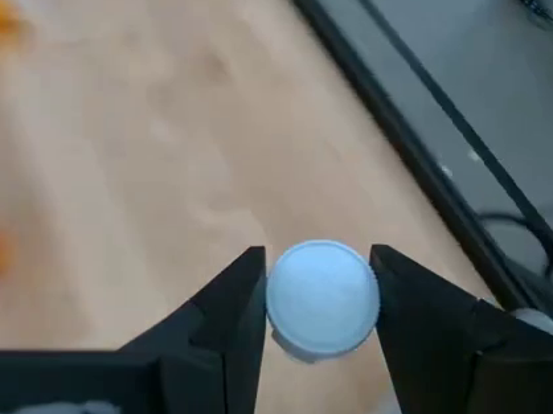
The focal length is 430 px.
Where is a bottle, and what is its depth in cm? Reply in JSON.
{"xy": [323, 296], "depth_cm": 9.7}
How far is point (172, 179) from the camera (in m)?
0.34
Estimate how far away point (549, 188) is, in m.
1.68
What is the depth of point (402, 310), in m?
0.08
